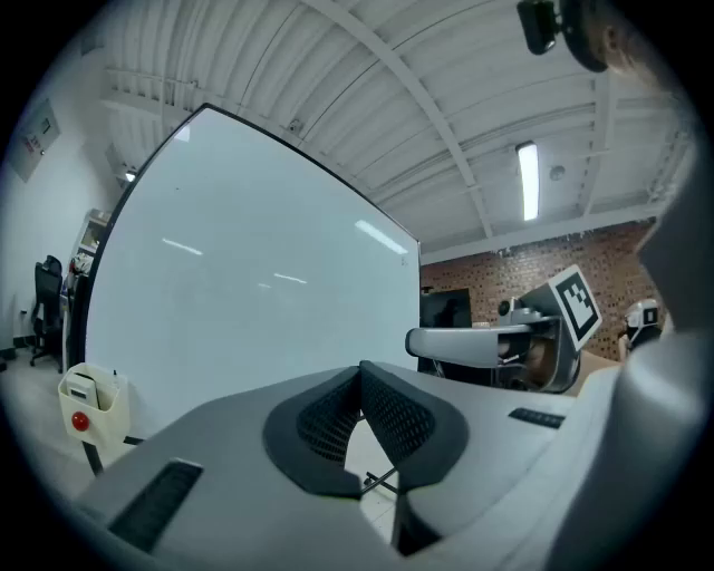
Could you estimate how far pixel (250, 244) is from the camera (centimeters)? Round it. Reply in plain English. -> Relative to the camera, pixel (250, 244) sits at a depth of 35 centimeters.
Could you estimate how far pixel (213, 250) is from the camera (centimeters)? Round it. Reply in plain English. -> Relative to the camera, pixel (213, 250) sits at a depth of 30 centimeters.
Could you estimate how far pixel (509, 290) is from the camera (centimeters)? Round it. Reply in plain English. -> Relative to the camera, pixel (509, 290) sits at a depth of 199 centimeters.
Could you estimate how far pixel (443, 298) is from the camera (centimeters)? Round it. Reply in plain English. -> Relative to the camera, pixel (443, 298) sits at a depth of 205 centimeters.
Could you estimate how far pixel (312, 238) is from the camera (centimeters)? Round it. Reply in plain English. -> Relative to the camera, pixel (312, 238) sits at a depth of 48 centimeters.
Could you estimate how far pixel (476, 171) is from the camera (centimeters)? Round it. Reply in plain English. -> Relative to the camera, pixel (476, 171) sits at a depth of 145 centimeters.
